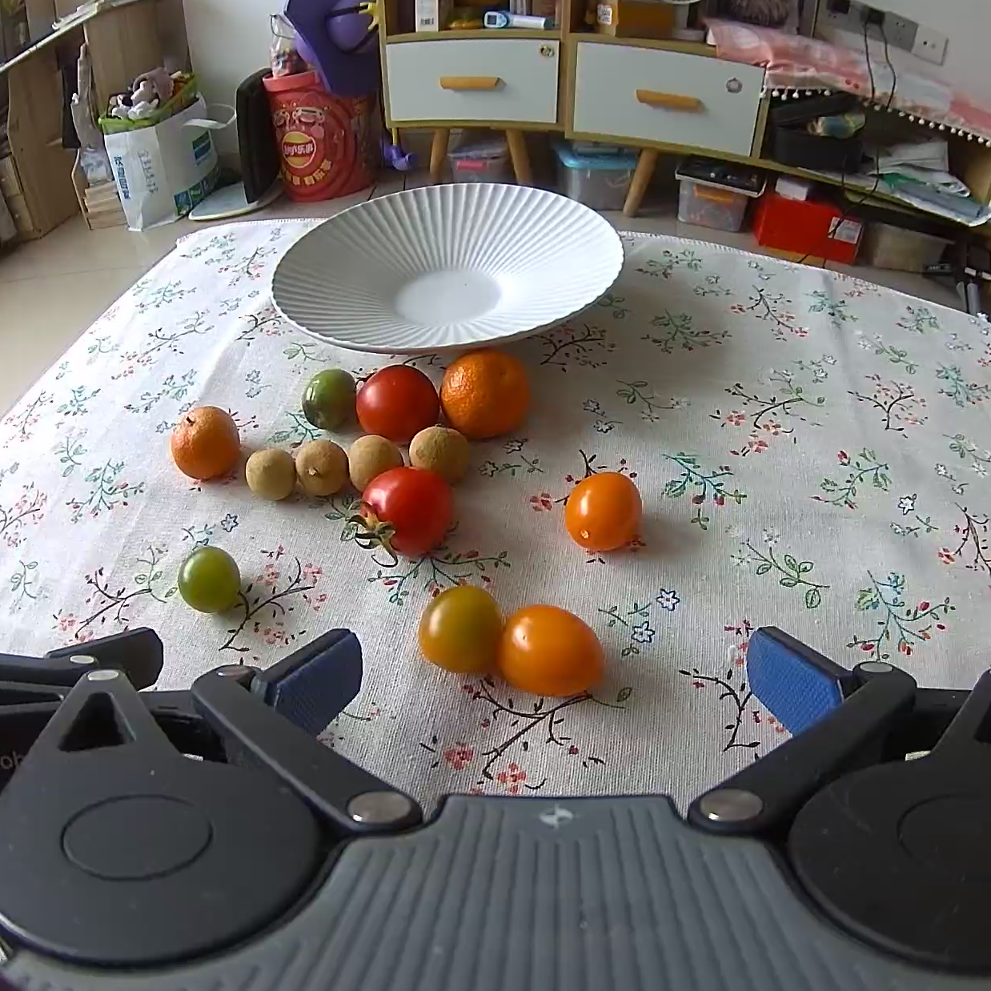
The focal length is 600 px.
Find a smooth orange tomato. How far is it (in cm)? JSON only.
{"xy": [547, 652], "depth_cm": 19.1}
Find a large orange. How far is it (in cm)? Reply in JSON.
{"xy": [485, 392], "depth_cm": 25.8}
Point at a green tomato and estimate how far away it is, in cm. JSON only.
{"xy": [209, 584], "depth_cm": 20.6}
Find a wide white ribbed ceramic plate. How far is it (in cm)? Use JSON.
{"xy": [436, 266], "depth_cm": 37.2}
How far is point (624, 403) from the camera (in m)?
0.304
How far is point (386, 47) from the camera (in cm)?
91.2
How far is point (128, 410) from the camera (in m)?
0.297
